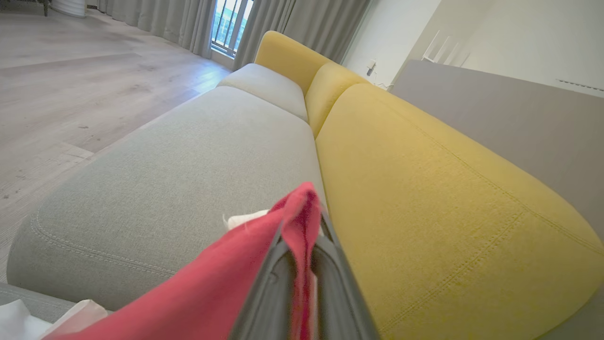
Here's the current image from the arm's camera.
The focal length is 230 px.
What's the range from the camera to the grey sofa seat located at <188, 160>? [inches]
Around 20.6 inches.
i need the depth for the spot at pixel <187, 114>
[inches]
Maybe 28.4 inches.
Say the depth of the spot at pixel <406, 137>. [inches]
About 21.8 inches from the camera.
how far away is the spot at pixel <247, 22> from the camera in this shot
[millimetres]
Depth: 2779 millimetres.
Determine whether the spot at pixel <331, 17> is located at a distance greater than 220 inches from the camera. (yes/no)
No.
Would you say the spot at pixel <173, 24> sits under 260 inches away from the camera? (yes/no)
Yes.
